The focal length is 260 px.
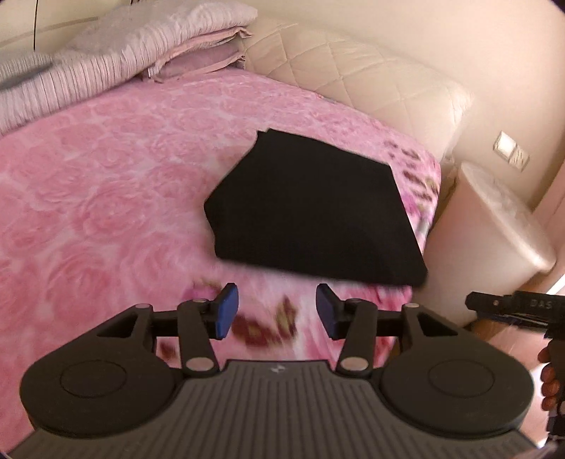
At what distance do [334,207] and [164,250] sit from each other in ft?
0.668

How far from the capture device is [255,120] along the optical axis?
22.97 inches

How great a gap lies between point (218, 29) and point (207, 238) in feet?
2.740

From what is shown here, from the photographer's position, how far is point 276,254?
10.42 inches

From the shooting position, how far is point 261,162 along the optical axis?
335 mm

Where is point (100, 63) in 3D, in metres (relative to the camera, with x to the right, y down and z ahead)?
(-0.472, -0.432, 0.476)

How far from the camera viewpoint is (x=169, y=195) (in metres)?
0.335

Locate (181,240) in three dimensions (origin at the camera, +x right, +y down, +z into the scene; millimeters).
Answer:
(-110, 15, 283)

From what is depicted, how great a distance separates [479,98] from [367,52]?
0.463m

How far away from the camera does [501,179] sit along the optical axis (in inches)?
30.06

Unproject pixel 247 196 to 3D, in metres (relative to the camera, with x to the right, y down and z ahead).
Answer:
(-0.036, -0.035, 0.299)

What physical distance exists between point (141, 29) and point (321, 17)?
746 millimetres

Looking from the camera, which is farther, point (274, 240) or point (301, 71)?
point (301, 71)

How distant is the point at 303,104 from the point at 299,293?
647 mm

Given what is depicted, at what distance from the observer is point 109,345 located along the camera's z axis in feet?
0.195

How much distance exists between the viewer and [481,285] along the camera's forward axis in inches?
24.26

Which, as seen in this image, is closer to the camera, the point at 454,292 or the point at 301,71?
the point at 454,292

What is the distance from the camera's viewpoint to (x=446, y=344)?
61 mm

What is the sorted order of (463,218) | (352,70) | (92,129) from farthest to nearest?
(352,70) → (463,218) → (92,129)

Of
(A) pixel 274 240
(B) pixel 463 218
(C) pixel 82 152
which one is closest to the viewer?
(A) pixel 274 240

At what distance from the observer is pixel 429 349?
0.060m

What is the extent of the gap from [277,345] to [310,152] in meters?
0.262
